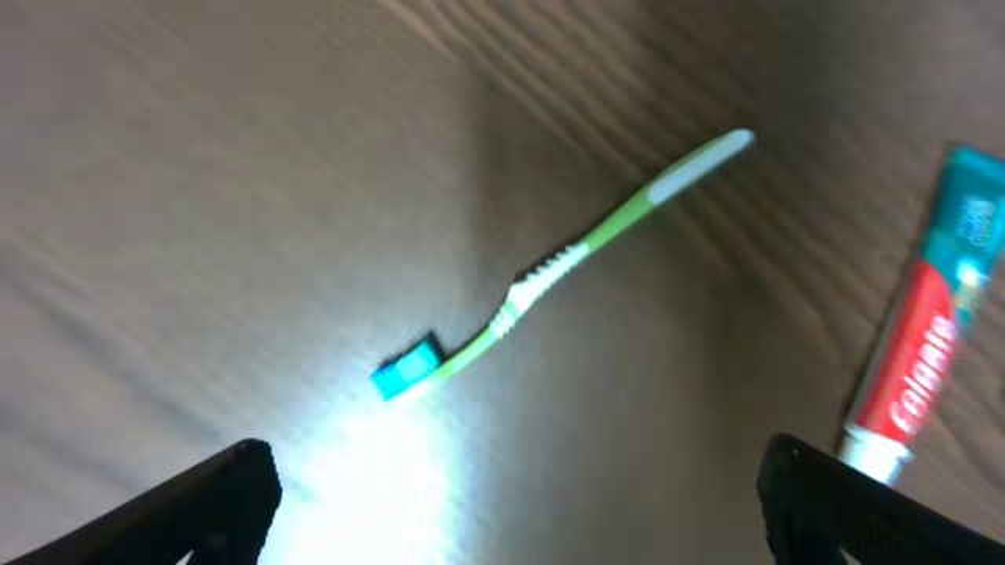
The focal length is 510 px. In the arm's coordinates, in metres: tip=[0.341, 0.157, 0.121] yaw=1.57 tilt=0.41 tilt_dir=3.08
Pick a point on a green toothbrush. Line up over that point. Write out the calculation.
Green toothbrush: pixel (416, 371)
Going straight down, the gripper lands at: (497, 348)
Error right in the image ≈ -0.034 m
Error up in the image ≈ -0.008 m
Image right, in the arm's axes = (cos(yaw), sin(yaw)) = (cos(1.57), sin(1.57)) = (0.001, 1.000)
Image up, in the arm's axes = (-sin(yaw), cos(yaw)) = (-1.000, 0.001)
Move = error right × image right + error up × image up = -0.034 × (0.001, 1.000) + (-0.008) × (-1.000, 0.001) = (0.008, -0.034) m
Goal = tip + move = (0.341, 0.157) + (0.008, -0.034) = (0.349, 0.123) m
Length of the move = √(0.008² + (-0.034)²) = 0.035 m
Lined up before moving (within 0.02 m)? 0.035 ≥ 0.02, so no
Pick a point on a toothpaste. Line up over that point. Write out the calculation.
Toothpaste: pixel (930, 322)
Going straight down, the gripper lands at: (497, 348)
Error right in the image ≈ 0.173 m
Error up in the image ≈ 0.014 m
Image right, in the arm's axes = (cos(yaw), sin(yaw)) = (cos(1.57), sin(1.57)) = (0.001, 1.000)
Image up, in the arm's axes = (-sin(yaw), cos(yaw)) = (-1.000, 0.001)
Move = error right × image right + error up × image up = 0.173 × (0.001, 1.000) + 0.014 × (-1.000, 0.001) = (-0.014, 0.173) m
Goal = tip + move = (0.341, 0.157) + (-0.014, 0.173) = (0.327, 0.330) m
Length of the move = √((-0.014)² + 0.173²) = 0.174 m
Lined up before moving (within 0.02 m)? 0.174 ≥ 0.02, so no
